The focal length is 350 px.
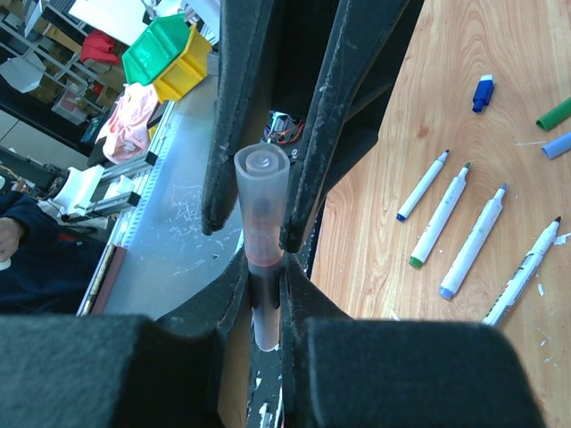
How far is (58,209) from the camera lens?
0.96m

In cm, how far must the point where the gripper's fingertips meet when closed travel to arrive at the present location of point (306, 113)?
6.4

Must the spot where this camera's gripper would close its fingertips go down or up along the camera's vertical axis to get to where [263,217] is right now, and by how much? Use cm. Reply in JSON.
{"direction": "up", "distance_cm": 1.8}

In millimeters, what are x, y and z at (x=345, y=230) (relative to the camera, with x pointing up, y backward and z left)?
(-21, -390, -70)

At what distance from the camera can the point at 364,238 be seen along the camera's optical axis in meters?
0.37

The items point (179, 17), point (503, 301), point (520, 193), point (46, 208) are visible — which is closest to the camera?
point (503, 301)

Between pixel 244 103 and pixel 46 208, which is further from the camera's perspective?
pixel 46 208

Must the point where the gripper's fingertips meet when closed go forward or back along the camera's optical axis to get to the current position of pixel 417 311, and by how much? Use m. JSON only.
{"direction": "forward", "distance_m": 0.153}

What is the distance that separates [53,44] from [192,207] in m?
4.50

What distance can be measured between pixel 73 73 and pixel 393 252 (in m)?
4.73

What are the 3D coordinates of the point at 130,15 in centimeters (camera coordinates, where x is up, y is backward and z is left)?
(187.9, -328.9, 145.7)

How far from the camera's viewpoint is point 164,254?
609 mm

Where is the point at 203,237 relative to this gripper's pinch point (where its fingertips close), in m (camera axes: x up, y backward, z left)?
(-0.022, -0.405, 0.119)

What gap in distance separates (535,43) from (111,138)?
1247 millimetres

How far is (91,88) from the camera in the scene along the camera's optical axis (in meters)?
4.14

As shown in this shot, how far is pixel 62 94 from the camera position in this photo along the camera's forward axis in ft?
12.91

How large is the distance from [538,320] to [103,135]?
1.45 meters

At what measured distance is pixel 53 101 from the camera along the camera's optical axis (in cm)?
388.0

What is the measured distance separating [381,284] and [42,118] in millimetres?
4426

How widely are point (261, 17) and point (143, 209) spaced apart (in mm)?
721

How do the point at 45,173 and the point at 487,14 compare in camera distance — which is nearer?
the point at 487,14

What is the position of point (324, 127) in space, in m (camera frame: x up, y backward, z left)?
(0.021, -0.087, -0.010)

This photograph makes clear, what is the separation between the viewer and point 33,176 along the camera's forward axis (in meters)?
0.95

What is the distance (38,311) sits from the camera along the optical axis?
924 mm

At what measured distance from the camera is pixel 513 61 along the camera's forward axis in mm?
352

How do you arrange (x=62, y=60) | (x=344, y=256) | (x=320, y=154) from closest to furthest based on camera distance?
(x=320, y=154) → (x=344, y=256) → (x=62, y=60)

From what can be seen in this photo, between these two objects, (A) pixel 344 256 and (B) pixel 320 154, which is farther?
(A) pixel 344 256
